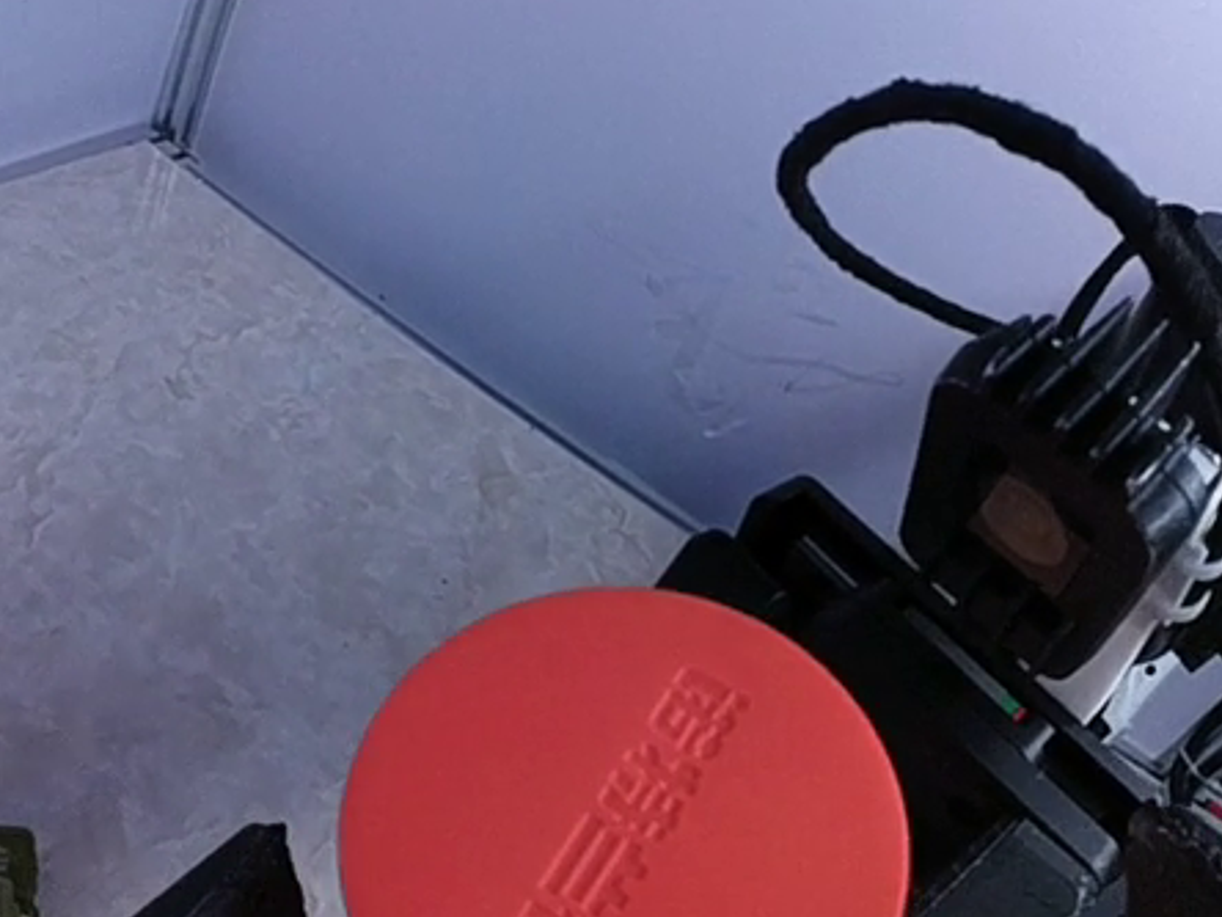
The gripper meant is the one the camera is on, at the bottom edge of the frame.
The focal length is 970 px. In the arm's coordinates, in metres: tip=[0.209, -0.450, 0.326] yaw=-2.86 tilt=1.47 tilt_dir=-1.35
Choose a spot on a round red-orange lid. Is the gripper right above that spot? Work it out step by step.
Round red-orange lid: pixel (623, 827)
Going straight down, the gripper lands at: (714, 882)
Offset right in the image ~ -0.017 m
Offset up in the image ~ -0.005 m (measured in the arm's xy plane; from this camera angle, the point appears above the landing spot)
Image right, in the arm's axes = (cos(yaw), sin(yaw)) = (cos(-2.86), sin(-2.86)) = (-0.961, -0.278)
Image up, in the arm's axes = (-sin(yaw), cos(yaw)) = (0.278, -0.961)
Move = offset right * image right + offset up * image up = -0.017 * (-0.961, -0.278) + (-0.005) * (0.278, -0.961) = (0.015, 0.010) m
Goal = tip + move = (0.209, -0.450) + (0.015, 0.010) = (0.224, -0.440) m
Length of the move = sqrt(0.015**2 + 0.010**2) = 0.018 m
Lined up (within 0.02 m)? 0.018 < 0.02, so yes
